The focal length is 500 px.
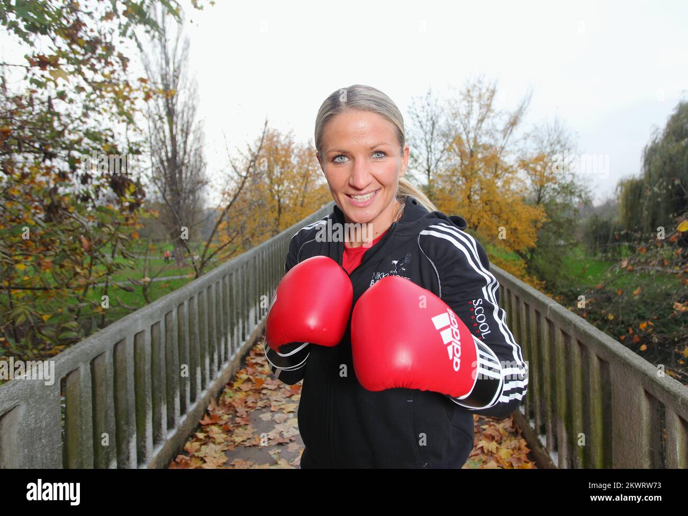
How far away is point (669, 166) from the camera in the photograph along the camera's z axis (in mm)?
14492

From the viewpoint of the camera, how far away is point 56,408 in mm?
1727

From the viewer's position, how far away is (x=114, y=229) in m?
3.90

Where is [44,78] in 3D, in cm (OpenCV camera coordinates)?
(-202, -121, 338)

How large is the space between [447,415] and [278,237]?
5.38 meters

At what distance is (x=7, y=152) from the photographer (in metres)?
3.36

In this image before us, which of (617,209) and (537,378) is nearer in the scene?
(537,378)

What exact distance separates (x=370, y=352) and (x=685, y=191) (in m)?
13.7

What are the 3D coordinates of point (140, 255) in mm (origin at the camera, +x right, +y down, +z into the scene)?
(-2295, -24, 5652)

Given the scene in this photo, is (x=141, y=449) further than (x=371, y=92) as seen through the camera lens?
Yes

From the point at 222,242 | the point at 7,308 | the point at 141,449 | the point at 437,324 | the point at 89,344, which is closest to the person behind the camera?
the point at 437,324

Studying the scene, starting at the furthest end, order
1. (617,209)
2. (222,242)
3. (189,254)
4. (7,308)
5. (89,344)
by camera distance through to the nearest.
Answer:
(617,209) > (222,242) > (189,254) > (7,308) > (89,344)

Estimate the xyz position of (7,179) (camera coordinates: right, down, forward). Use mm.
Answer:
(-2282, -534, 3395)

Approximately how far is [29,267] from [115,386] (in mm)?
1500

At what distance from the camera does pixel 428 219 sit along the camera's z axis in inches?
60.4

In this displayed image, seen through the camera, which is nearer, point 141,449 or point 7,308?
point 141,449

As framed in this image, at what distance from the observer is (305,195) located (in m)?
16.7

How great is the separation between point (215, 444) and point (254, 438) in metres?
0.28

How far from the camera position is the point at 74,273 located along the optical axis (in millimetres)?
3650

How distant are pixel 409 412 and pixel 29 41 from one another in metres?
3.32

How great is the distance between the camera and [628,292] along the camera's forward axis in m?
6.17

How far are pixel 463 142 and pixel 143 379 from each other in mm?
28412

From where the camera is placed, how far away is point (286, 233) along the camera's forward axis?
707cm
